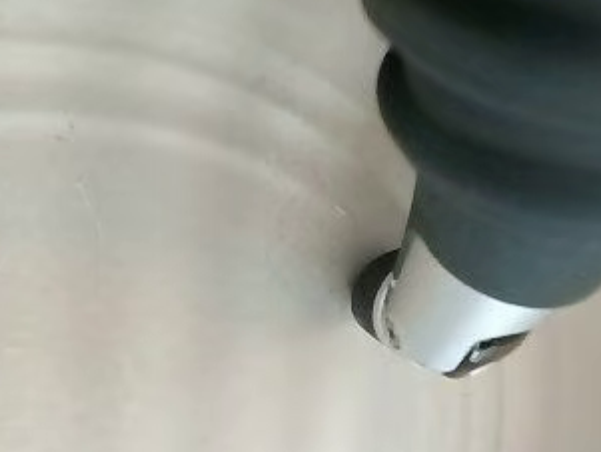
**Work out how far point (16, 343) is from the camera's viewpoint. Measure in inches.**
Approx. 4.5 in.

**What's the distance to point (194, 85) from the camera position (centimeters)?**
Approx. 11.7 cm.

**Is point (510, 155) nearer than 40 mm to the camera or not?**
No.

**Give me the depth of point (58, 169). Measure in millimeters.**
Approx. 113 mm.

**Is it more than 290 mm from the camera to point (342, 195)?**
No.

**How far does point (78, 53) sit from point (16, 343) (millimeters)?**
Approx. 54 mm.

